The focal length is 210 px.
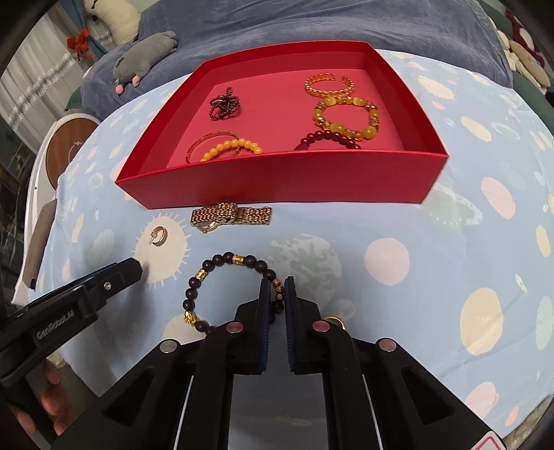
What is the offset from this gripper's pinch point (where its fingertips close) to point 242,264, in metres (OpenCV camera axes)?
(-0.024, -0.016, 0.008)

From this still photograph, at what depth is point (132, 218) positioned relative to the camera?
0.186 meters

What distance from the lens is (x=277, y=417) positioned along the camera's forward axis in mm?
92

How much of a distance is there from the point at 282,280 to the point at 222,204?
2.79 inches

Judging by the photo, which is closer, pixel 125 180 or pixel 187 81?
pixel 125 180

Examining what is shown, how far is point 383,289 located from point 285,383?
79 mm

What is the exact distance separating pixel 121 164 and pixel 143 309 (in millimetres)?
232

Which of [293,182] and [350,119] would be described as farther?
[350,119]

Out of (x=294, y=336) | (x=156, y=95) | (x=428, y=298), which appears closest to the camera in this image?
(x=294, y=336)

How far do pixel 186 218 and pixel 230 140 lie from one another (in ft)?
0.301

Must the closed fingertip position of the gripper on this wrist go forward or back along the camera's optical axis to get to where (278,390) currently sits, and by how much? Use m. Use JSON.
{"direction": "back", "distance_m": 0.029}

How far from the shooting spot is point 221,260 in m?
0.141

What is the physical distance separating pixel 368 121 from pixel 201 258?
0.631 feet

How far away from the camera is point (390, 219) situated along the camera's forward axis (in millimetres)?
130

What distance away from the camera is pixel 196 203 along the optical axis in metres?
0.165

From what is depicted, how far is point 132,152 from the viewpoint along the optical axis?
0.154 m

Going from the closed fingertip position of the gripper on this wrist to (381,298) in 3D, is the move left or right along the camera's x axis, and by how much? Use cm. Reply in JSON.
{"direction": "right", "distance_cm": 5.9}

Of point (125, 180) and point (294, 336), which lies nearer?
point (294, 336)

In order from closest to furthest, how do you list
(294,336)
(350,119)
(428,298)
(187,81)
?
1. (294,336)
2. (428,298)
3. (350,119)
4. (187,81)

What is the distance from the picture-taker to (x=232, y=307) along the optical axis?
0.128 m

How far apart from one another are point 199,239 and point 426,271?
16.0 centimetres

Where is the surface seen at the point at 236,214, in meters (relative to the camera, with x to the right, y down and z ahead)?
(-0.030, -0.014, 0.154)

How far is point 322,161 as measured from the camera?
0.109 meters

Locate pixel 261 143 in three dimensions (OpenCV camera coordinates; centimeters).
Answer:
(-1.5, -8.3, 18.6)

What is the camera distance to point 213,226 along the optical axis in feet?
0.510

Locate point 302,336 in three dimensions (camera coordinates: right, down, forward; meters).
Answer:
(0.009, 0.040, 0.076)

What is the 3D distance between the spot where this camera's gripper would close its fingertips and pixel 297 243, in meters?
0.033
